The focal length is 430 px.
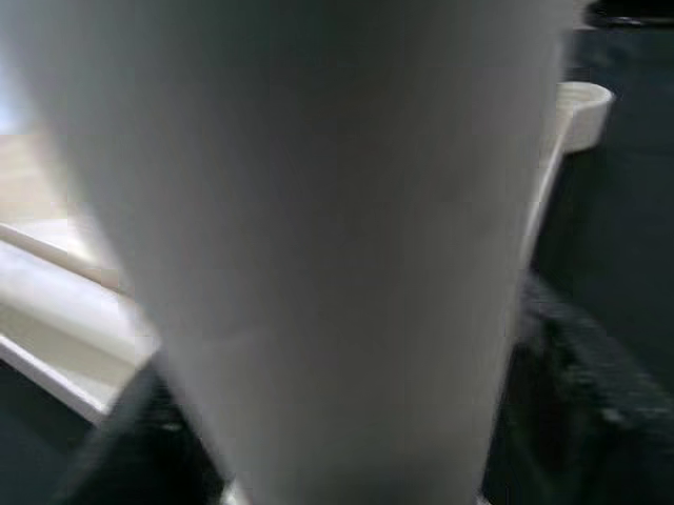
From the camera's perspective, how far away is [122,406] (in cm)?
6.2

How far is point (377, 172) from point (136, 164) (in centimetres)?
2.5

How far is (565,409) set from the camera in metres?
0.06

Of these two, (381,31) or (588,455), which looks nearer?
(381,31)

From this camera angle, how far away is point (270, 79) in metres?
0.04

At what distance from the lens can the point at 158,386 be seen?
0.213ft

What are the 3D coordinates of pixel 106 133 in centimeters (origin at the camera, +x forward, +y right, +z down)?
(4.3, -2.3, -1.2)

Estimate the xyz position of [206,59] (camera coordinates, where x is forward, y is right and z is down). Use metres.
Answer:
(0.035, -0.011, -0.016)

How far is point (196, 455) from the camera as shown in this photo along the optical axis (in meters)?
0.07

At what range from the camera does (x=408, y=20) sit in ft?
0.12

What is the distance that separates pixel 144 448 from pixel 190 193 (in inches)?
1.51

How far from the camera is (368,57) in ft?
0.12

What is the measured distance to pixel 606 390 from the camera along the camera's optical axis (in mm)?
57

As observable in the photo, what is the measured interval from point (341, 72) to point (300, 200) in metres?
0.01

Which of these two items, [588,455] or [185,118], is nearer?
[185,118]

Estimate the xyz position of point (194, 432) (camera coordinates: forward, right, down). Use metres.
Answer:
(0.066, -0.022, 0.028)

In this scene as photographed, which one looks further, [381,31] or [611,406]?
[611,406]

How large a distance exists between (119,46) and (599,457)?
0.243 feet

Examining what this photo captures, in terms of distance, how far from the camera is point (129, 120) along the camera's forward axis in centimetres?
4.1
